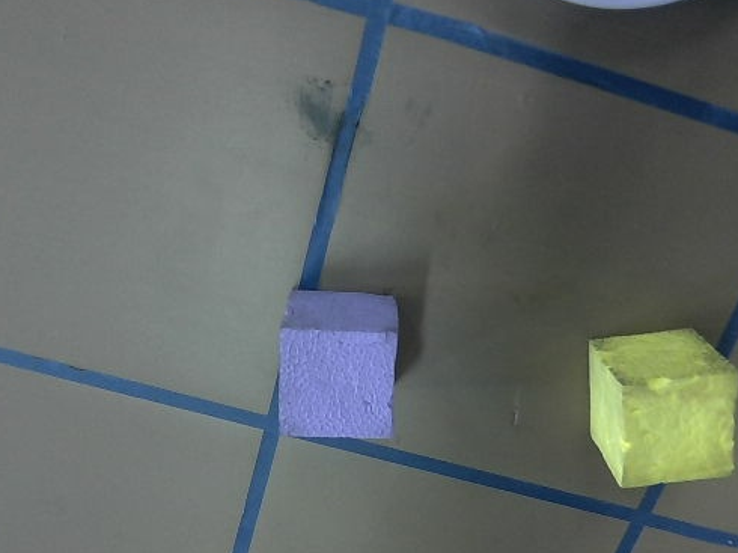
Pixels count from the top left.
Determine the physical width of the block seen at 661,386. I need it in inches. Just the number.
3.2
